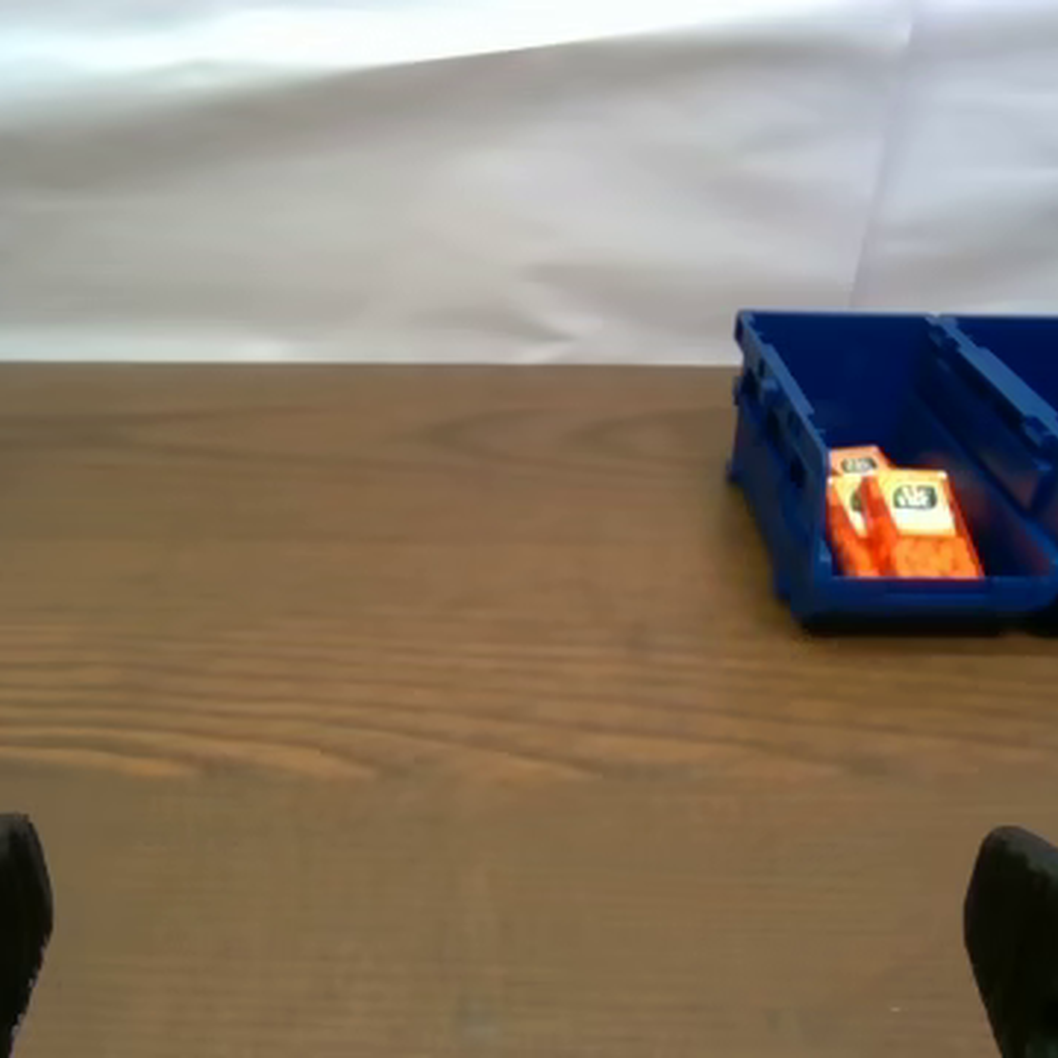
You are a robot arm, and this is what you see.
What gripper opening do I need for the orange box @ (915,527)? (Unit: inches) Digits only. 1.4
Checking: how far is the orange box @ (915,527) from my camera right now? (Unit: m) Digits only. 0.383
